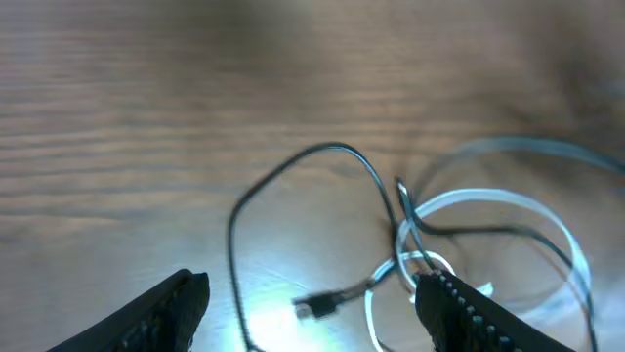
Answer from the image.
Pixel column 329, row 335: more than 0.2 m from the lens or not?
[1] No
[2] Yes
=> [2]
